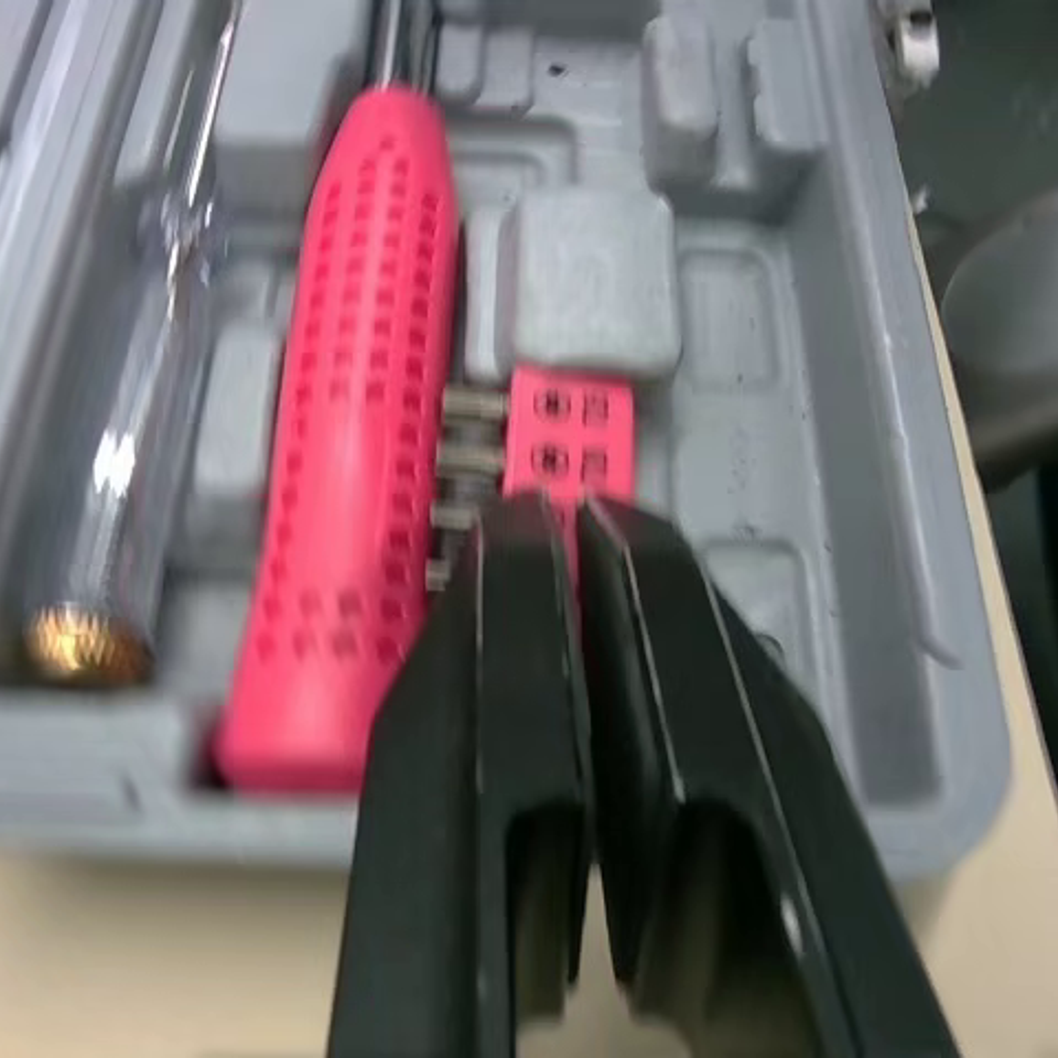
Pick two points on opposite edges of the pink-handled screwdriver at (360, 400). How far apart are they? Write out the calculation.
True size: about 2.2 cm
Edge pixels: (280, 386), (442, 416)
Size in pixels = sqrt((442 - 280)^2 + (416 - 386)^2) = 165 px
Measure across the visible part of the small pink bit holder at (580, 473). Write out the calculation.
True size: about 1.6 cm
Edge pixels: (506, 467), (633, 478)
Size in pixels = sqrt((633 - 506)^2 + (478 - 467)^2) = 127 px
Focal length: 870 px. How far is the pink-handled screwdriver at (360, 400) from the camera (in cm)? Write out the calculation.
Depth = focal length * true size / size in pixels = 870 * 2.2 / 165 = 11.6 cm
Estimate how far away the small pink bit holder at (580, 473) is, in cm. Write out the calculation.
Depth = focal length * true size / size in pixels = 870 * 1.6 / 127 = 11.0 cm
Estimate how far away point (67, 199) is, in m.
0.12
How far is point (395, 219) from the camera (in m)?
0.12
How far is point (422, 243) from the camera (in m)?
0.12
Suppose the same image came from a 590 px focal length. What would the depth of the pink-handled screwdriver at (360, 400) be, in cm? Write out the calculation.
Depth = focal length * true size / size in pixels = 590 * 2.2 / 165 = 7.9 cm
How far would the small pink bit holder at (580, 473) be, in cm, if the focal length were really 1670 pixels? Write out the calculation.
Depth = focal length * true size / size in pixels = 1670 * 1.6 / 127 = 21.0 cm
